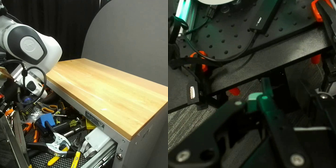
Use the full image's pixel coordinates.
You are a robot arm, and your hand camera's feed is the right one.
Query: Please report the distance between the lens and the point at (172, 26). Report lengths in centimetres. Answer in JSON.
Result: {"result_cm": 36.1}
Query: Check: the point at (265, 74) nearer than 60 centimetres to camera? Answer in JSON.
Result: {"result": true}
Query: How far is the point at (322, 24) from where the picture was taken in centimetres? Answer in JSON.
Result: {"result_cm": 33.9}
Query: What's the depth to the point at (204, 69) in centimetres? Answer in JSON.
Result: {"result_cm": 36.8}
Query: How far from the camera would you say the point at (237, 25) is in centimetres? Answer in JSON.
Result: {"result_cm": 38.6}
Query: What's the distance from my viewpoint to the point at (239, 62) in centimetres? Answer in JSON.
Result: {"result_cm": 37.2}
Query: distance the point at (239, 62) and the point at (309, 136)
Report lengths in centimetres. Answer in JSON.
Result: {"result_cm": 29.9}
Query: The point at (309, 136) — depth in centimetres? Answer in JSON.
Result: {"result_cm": 8.9}
